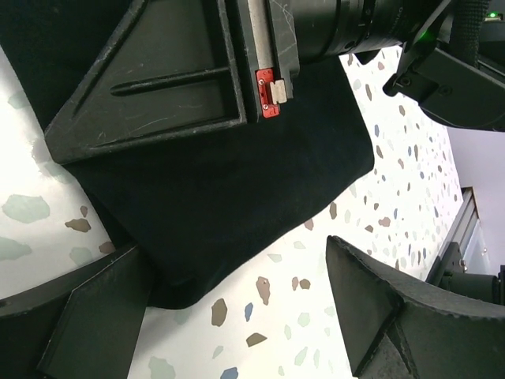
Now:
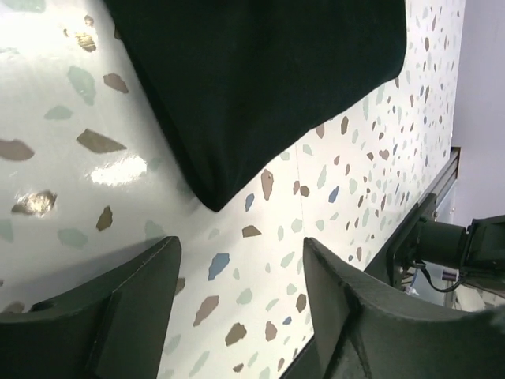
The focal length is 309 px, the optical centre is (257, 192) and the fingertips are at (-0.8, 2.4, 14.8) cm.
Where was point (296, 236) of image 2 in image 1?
[305, 330]
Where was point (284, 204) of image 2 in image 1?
[285, 302]
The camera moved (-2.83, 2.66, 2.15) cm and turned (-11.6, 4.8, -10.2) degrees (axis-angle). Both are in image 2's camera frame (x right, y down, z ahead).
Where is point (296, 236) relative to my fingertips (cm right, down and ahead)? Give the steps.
In image 1: (305, 330)
Lens distortion: small
Corrected for the turn = (305, 330) rotated by (11.6, -4.8, 10.2) degrees = (259, 263)
Parallax in x = 259 − 296 = -37 px
Pixels from centre = 259 − 257 = 2 px
Depth = (focal length × move right − pixels from centre × move ahead) ÷ parallax = (309 × (-2.83) − 2 × 2.15) ÷ (-37) = (-874.47 − 4.3) ÷ (-37) = -878.77 ÷ (-37) = 23.8 cm
Right of the camera = (x − centre x) × depth ÷ focal length = (296 − 257) × 23.8 ÷ 309 = 3.0 cm
Down from the camera = (y − centre y) × depth ÷ focal length = (236 − 192) × 23.8 ÷ 309 = 3.4 cm
Offset = (right, down, depth) − fingertips = (3.0, 3.4, 23.8) − (-0.8, 2.4, 14.8) = (3.8, 1.0, 9.0) cm
Would closing now pinch that exact spot? no
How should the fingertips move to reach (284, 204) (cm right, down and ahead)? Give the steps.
In image 1: (285, 302)
Lens distortion: small
Corrected for the turn = (285, 302) rotated by (11.6, -4.8, 10.2) degrees = (245, 236)
Parallax in x = 245 − 284 = -39 px
Pixels from centre = 245 − 257 = -12 px
Depth = (focal length × move right − pixels from centre × move ahead) ÷ parallax = (309 × (-2.83) − (-12) × 2.15) ÷ (-39) = (-874.47 − (-25.8)) ÷ (-39) = -848.67 ÷ (-39) = 21.8 cm
Right of the camera = (x − centre x) × depth ÷ focal length = (284 − 257) × 21.8 ÷ 309 = 1.9 cm
Down from the camera = (y − centre y) × depth ÷ focal length = (204 − 192) × 21.8 ÷ 309 = 0.8 cm
Offset = (right, down, depth) − fingertips = (1.9, 0.8, 21.8) − (-0.8, 2.4, 14.8) = (2.7, -1.6, 7.0) cm
Would closing now pinch that exact spot? no
